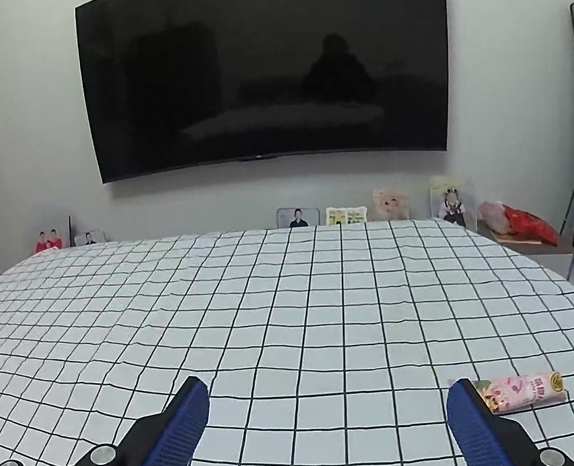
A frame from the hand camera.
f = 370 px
the spot at pixel (238, 297)/the spot at pixel (488, 324) farther from lens ... spot at pixel (238, 297)
distance from camera to the spot at pixel (296, 450) (cm) ... 27.4
viewer distance to the spot at pixel (345, 342) (cm) ... 39.4
estimated 3D distance, the spot at pixel (345, 342) to the spot at pixel (472, 45) (cm) ... 126.0
the spot at pixel (472, 45)/the spot at pixel (500, 364) farther from lens ... spot at pixel (472, 45)
depth to the spot at pixel (380, 31) (cm) ... 111.3
